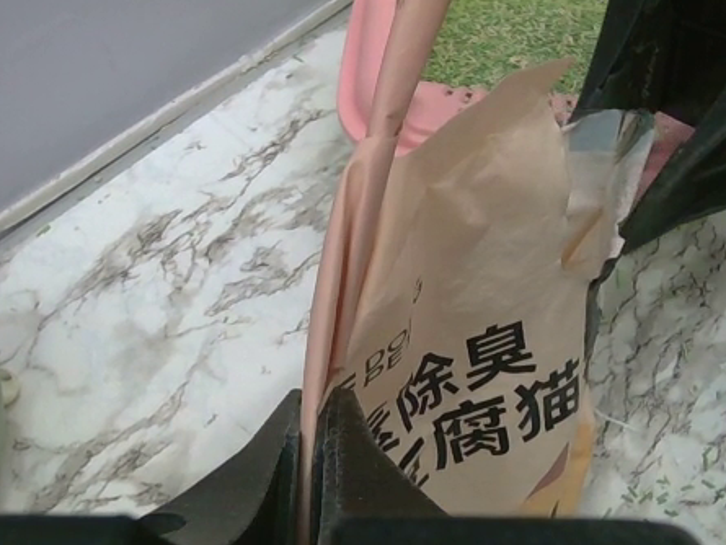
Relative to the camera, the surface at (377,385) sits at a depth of 6.4 inches.
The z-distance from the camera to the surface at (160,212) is 19.7 inches.
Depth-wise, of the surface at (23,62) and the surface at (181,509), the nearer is the surface at (181,509).
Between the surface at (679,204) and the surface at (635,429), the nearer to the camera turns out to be the surface at (679,204).
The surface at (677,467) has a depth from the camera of 13.9 inches.
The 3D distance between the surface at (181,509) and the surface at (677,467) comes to 13.8 inches.
